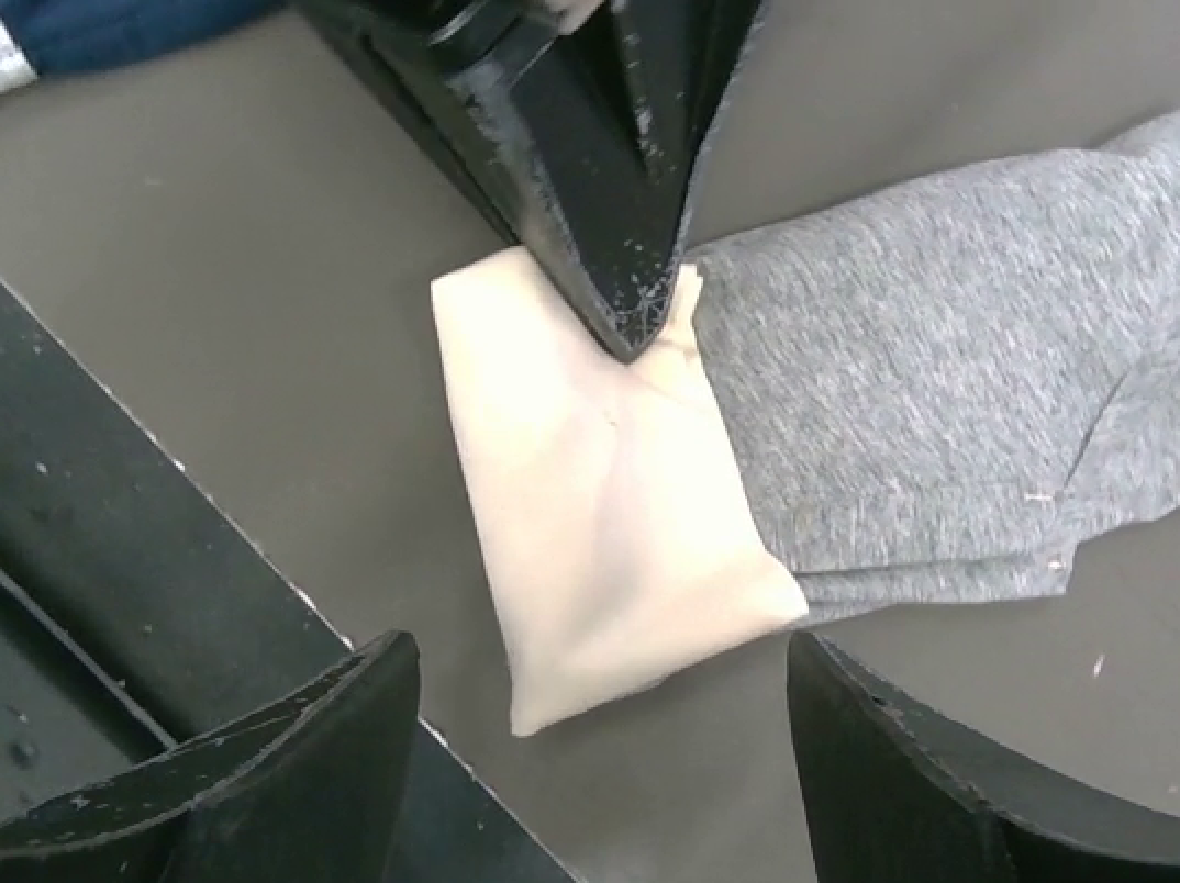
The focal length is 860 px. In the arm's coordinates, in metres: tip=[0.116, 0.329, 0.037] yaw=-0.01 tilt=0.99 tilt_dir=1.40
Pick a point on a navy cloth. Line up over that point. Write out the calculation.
Navy cloth: pixel (88, 42)
Where the gripper would land: (588, 648)
Offset right in the image ~ -0.093 m
Offset up in the image ~ 0.108 m
Image right, in the arm's axes = (cos(yaw), sin(yaw)) = (cos(-0.01), sin(-0.01)) = (1.000, -0.010)
Image up, in the arm's axes = (-sin(yaw), cos(yaw)) = (0.010, 1.000)
Move = offset right * image right + offset up * image up = -0.093 * (1.000, -0.010) + 0.108 * (0.010, 1.000) = (-0.092, 0.109) m
Goal = tip + move = (0.116, 0.329) + (-0.092, 0.109) = (0.024, 0.438) m
Length of the move = sqrt((-0.092)**2 + 0.109**2) = 0.143 m
Lined up to begin with (within 0.02 m)? 0.143 >= 0.02, so no
